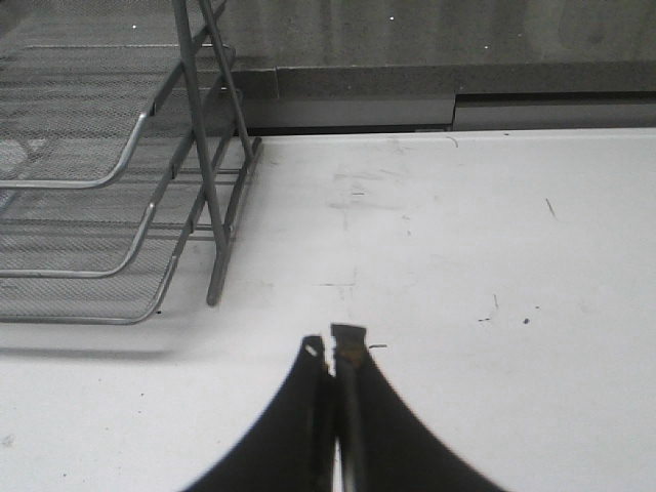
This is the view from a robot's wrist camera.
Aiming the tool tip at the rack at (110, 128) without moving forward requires 0.169 m left and 0.010 m up.
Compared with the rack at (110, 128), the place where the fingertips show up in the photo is lower.
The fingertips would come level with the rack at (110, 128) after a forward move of 0.292 m.
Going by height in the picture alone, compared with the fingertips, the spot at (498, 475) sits lower.
